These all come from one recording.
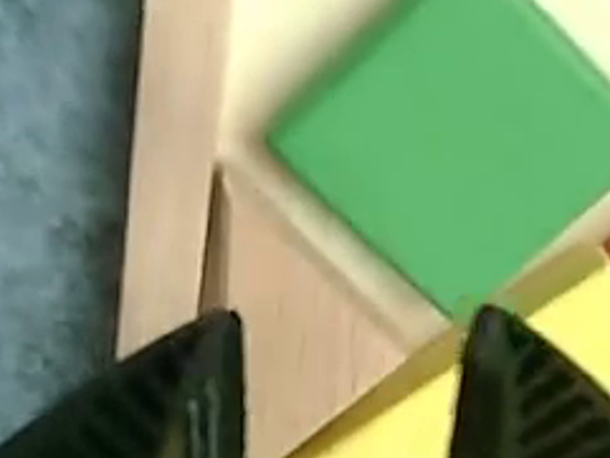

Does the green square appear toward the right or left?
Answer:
Right
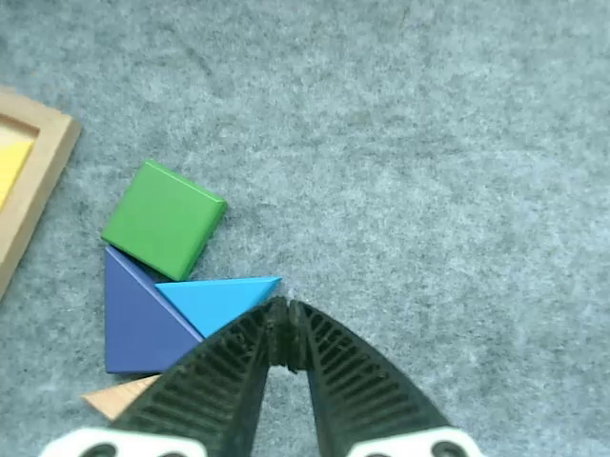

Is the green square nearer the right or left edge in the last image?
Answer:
Left
